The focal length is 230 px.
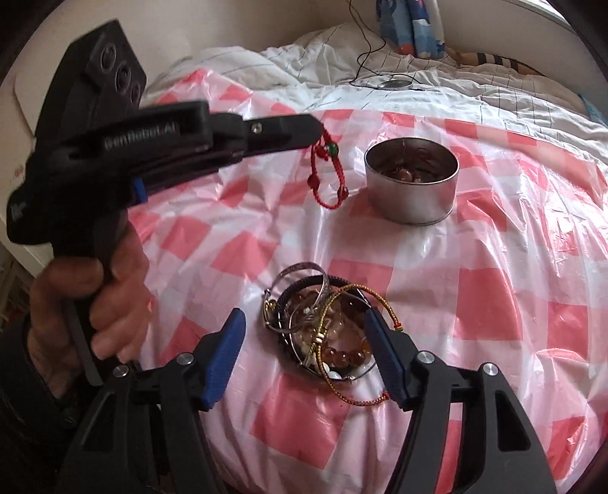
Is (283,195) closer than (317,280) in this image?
No

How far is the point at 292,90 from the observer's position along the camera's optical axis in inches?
19.83

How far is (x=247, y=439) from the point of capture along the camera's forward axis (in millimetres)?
119

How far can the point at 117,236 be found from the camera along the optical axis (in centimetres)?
8.8

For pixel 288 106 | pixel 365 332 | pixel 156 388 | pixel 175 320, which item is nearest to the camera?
pixel 156 388

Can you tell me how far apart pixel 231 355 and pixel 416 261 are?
158 millimetres

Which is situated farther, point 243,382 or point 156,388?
point 243,382

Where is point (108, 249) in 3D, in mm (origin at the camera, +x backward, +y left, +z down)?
(-84, 96, -3)

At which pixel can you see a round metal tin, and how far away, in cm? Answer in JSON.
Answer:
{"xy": [412, 198], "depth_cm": 18.5}

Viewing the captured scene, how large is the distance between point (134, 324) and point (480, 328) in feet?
0.73

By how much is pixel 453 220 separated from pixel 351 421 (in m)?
0.19

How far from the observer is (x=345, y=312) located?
0.543 feet

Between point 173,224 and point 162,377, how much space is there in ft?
0.86

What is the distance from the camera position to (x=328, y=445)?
0.354 feet

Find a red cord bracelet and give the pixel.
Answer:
(328, 177)

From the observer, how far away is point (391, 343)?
86 millimetres

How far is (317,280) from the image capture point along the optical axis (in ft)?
0.60

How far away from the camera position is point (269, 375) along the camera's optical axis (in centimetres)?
14.8

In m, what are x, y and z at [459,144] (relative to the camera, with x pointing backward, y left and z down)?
(-0.262, -0.229, -0.163)
